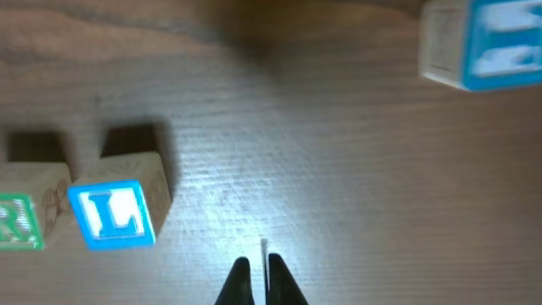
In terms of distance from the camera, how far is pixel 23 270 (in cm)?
17.2

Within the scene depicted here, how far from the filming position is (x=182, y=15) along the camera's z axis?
0.430 feet

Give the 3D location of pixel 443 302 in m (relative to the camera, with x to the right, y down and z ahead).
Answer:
(0.098, 0.085, 0.191)

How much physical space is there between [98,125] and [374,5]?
0.416 ft

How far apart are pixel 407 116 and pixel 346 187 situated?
1.67 inches

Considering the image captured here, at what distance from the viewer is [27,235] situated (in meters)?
0.13

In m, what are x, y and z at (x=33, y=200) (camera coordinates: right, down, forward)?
(-0.095, 0.019, 0.125)

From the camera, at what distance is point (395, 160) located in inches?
6.21

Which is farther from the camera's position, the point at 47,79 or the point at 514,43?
the point at 47,79

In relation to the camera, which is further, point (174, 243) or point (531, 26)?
point (174, 243)

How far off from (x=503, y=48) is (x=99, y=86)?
151 mm

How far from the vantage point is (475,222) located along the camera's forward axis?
0.564 feet

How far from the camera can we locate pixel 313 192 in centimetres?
16.2

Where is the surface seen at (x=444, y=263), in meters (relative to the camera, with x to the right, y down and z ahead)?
(0.093, 0.060, 0.181)

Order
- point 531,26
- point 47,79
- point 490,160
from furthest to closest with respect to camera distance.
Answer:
point 490,160, point 47,79, point 531,26

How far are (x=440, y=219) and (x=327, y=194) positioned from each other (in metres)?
0.06

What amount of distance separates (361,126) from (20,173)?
0.500ft

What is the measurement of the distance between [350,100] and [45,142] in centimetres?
14.0

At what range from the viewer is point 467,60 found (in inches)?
4.45

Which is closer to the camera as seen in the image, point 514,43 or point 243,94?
point 514,43

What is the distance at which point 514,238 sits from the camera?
0.579ft

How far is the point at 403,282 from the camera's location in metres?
0.18

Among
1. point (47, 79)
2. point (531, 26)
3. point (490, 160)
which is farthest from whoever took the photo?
point (490, 160)
